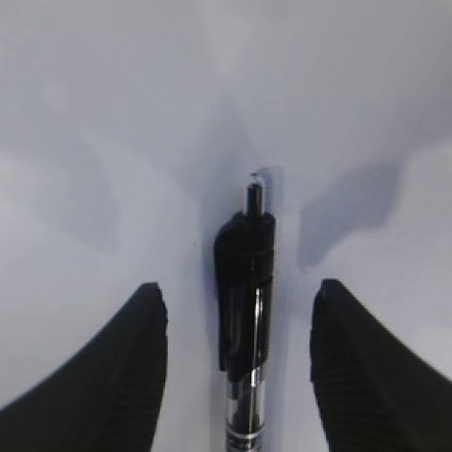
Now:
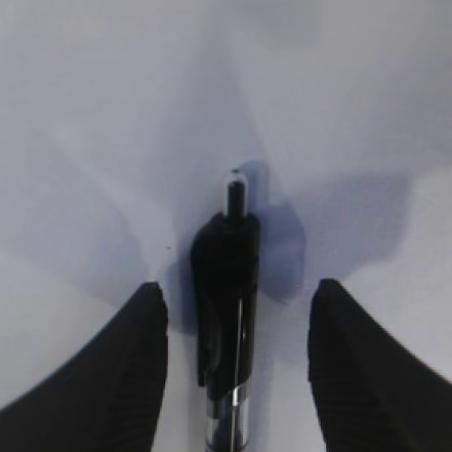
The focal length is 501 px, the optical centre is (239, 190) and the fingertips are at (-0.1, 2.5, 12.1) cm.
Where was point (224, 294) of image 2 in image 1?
[243, 284]
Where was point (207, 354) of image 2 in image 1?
[227, 340]
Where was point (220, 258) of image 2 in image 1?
[240, 251]
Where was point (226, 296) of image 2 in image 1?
[244, 287]
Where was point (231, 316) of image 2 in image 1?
[249, 304]
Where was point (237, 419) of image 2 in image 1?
[255, 400]
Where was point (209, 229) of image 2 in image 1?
[230, 226]
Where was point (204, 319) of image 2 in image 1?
[225, 308]
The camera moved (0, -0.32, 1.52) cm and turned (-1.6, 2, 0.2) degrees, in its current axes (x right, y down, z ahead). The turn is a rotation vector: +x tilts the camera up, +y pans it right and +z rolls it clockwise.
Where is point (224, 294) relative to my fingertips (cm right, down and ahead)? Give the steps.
Same point in image 1: (243, 284)
Lens distortion: small
Corrected for the turn = (243, 284) rotated by (1.6, -2, -0.2) degrees = (226, 270)
Parallax in y = 270 - 294 = -24 px
Pixels from centre = 270 - 190 = 80 px
Depth = (focal length · move down - pixels from centre · move ahead) / parallax = (501 · (-0.32) - 80 · 1.52) / (-24) = (-160.32 - 121.6) / (-24) = -281.92 / (-24) = 11.7 cm
Right of the camera = (x - centre x) · depth / focal length = (224 - 239) · 11.7 / 501 = -0.4 cm
Down from the camera = (y - centre y) · depth / focal length = (294 - 190) · 11.7 / 501 = 2.4 cm
From the fingertips = (right, down, depth) - fingertips = (-0.4, 2.4, 11.7) - (-0.1, 2.5, 12.1) = (-0.3, -0.1, -0.4) cm
Between the fingers? yes
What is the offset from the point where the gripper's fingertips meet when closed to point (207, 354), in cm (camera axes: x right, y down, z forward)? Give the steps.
Same point in image 1: (227, 340)
Lens distortion: small
Corrected for the turn = (227, 340) rotated by (1.6, -2, -0.2) degrees = (210, 325)
Parallax in y = 325 - 354 = -29 px
Pixels from centre = 325 - 190 = 135 px
Depth = (focal length · move down - pixels from centre · move ahead) / parallax = (501 · (-0.32) - 135 · 1.52) / (-29) = (-160.32 - 205.2) / (-29) = -365.52 / (-29) = 12.6 cm
Right of the camera = (x - centre x) · depth / focal length = (207 - 239) · 12.6 / 501 = -0.8 cm
Down from the camera = (y - centre y) · depth / focal length = (354 - 190) · 12.6 / 501 = 4.1 cm
From the fingertips = (right, down, depth) - fingertips = (-0.8, 4.1, 12.6) - (-0.1, 2.5, 12.1) = (-0.7, 1.6, 0.5) cm
Between the fingers? maybe
